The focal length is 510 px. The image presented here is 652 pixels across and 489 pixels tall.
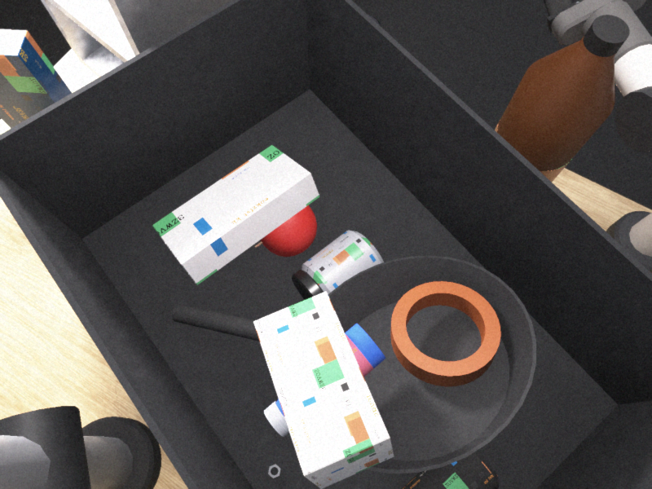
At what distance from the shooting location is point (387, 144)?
675mm

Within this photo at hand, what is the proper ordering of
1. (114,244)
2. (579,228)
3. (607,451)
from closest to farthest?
(579,228)
(607,451)
(114,244)

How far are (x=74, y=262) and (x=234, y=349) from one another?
0.687ft

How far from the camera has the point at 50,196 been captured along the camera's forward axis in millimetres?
583

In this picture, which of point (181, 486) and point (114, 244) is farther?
point (114, 244)

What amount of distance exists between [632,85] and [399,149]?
0.260m

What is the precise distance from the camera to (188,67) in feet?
1.881

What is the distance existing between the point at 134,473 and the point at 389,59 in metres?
0.522

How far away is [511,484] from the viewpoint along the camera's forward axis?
573 mm

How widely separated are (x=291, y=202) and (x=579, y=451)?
1.399 ft

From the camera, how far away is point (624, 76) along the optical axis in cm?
53.1

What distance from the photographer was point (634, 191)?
1388 mm

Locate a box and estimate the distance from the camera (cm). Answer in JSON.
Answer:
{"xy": [236, 212], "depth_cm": 56.4}

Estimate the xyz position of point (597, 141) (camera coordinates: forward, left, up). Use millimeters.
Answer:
(1447, -772, 293)

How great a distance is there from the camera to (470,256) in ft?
2.206

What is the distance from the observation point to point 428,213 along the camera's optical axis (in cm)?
69.5

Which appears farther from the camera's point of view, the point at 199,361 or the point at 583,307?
the point at 199,361

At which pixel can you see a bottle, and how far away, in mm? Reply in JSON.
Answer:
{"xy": [565, 98], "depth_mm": 459}

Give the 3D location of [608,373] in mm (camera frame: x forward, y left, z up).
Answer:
(579, -321, -147)
